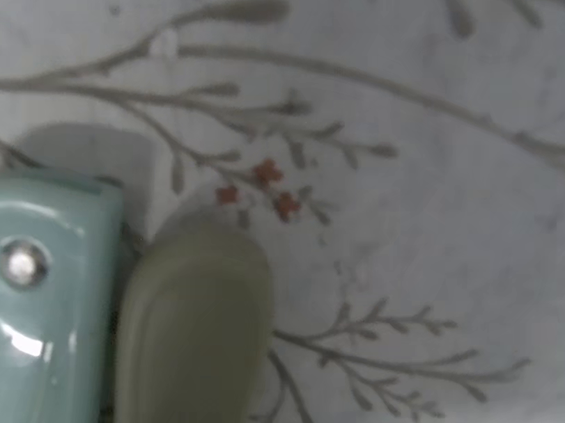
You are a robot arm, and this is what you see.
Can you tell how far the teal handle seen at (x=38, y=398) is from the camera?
The camera is 0.063 m from the teal handle seen at (x=38, y=398).

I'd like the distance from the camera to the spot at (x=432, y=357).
Looks like 0.087 m.

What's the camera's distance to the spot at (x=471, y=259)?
That's 0.082 m.

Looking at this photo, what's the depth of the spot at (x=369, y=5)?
I'd estimate 0.067 m.

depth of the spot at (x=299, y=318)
Estimated at 0.078 m.

